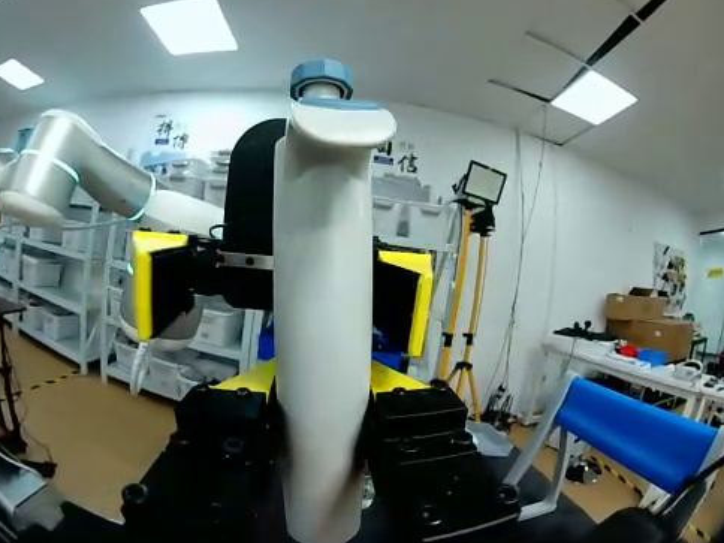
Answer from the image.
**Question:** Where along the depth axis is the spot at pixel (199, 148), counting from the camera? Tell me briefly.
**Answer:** The spot at pixel (199, 148) sits about 2.29 m away.

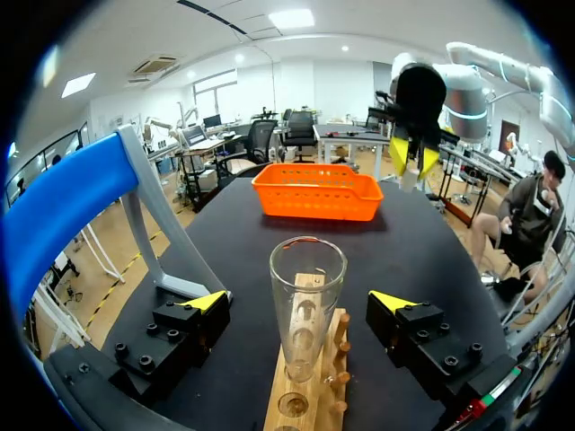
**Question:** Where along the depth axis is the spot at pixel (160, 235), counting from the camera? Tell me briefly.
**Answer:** The spot at pixel (160, 235) sits about 1.71 m away.

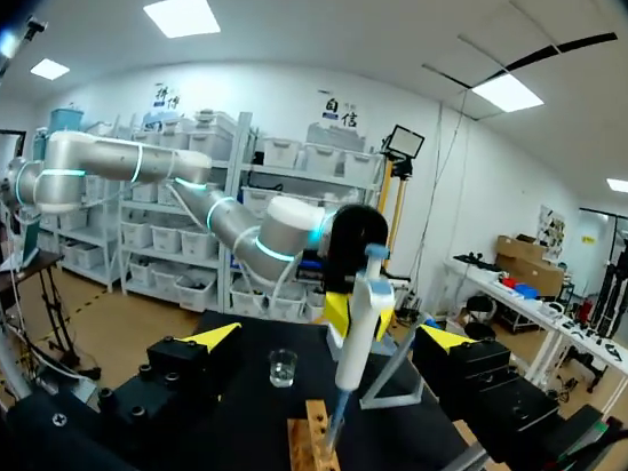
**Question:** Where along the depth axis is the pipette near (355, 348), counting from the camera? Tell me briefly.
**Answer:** The pipette near (355, 348) sits about 0.19 m away.

